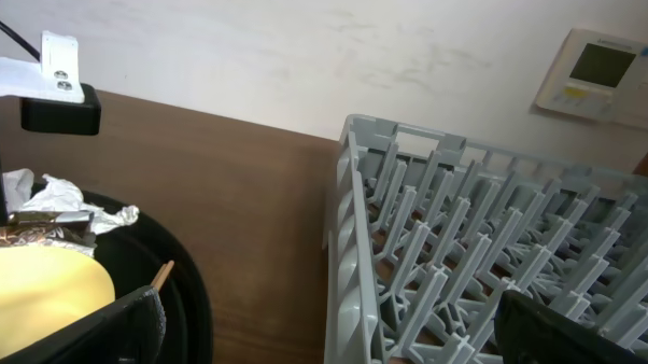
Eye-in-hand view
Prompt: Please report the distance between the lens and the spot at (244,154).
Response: It's roughly 515 millimeters from the lens.

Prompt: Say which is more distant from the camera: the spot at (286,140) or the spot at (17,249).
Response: The more distant is the spot at (286,140).

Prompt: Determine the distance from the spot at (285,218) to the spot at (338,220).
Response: It comes to 117 millimeters.

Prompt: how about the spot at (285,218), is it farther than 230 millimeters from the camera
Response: yep

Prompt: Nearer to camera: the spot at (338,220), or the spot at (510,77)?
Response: The spot at (338,220) is closer to the camera.

